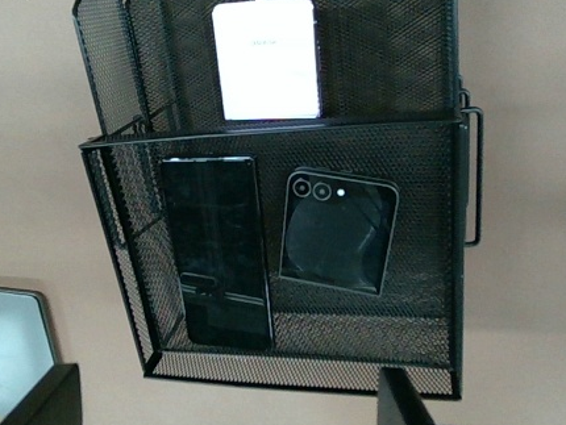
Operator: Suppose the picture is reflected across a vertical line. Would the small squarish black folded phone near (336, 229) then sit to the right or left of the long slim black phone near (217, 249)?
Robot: Left.
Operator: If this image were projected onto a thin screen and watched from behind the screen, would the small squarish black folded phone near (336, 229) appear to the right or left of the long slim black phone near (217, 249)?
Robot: Left.
